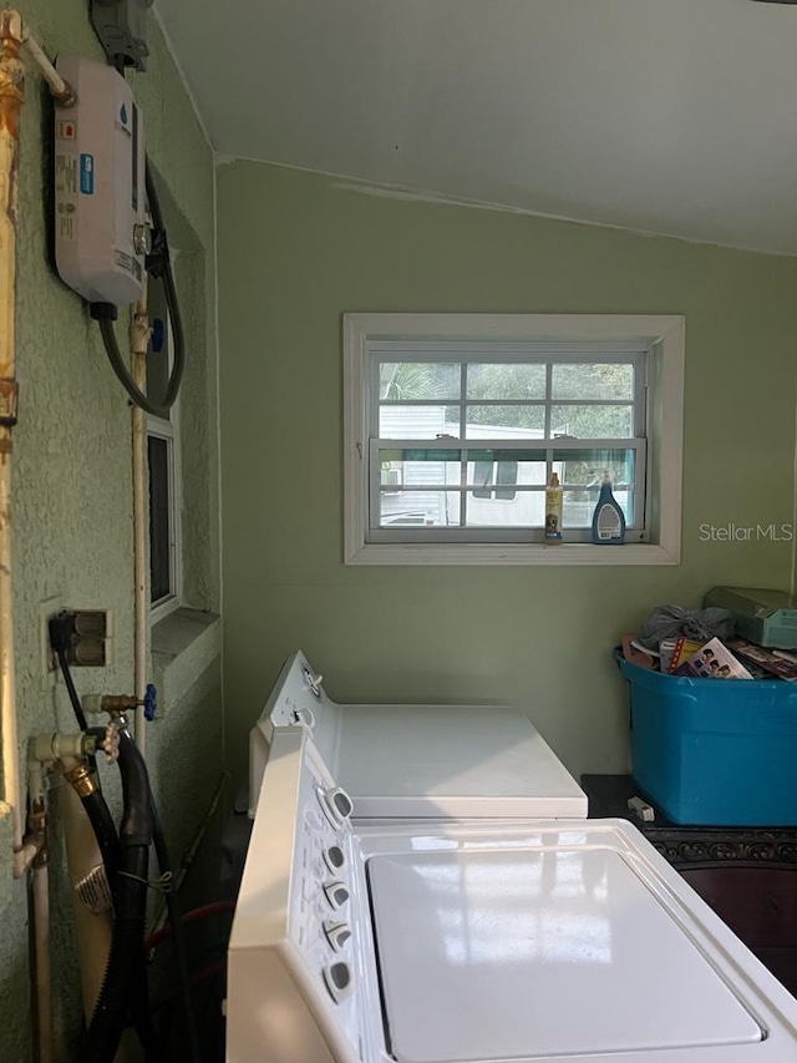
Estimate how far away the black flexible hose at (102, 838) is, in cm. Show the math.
Edges: (84, 796), (114, 889)
Actual size ≈ 13.0 cm
Size in pixels = √((114 − 84)² + (889 − 796)²) = 98 px
Focal length ≈ 750 px
Depth = focal length × actual size ÷ size in pixels = 750 × 13.0 ÷ 98 = 99.5 cm
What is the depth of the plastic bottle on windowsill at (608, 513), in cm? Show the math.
Edges: (608, 474), (608, 543)
Actual size ≈ 21.1 cm
Size in pixels = 543 − 474 = 69 px
Depth = focal length × actual size ÷ size in pixels = 750 × 21.1 ÷ 69 = 229.3 cm
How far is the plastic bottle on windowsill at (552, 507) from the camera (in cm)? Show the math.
Edges: (554, 471), (552, 542)
Actual size ≈ 21.4 cm
Size in pixels = √((554 − 552)² + (542 − 471)²) = 71 px
Depth = focal length × actual size ÷ size in pixels = 750 × 21.4 ÷ 71 = 226.1 cm
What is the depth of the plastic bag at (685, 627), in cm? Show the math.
Edges: (636, 635), (733, 620)
Actual size ≈ 27.3 cm
Size in pixels = √((733 − 636)² + (635 − 620)²) = 98 px
Depth = focal length × actual size ÷ size in pixels = 750 × 27.3 ÷ 98 = 208.9 cm
